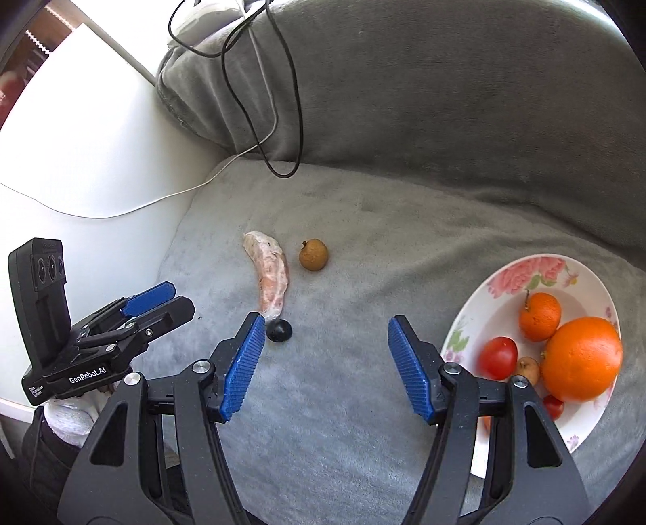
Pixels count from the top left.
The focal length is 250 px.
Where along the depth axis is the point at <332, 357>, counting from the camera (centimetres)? Looks like 20.8 centimetres.
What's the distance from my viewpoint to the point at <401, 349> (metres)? Around 0.092 metres.
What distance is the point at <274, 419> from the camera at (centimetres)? Maybe 20.4 centimetres.
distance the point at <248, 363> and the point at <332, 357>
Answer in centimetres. About 13.5 centimetres, straight-line.
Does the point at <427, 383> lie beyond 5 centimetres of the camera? Yes
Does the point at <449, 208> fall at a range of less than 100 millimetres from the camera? No
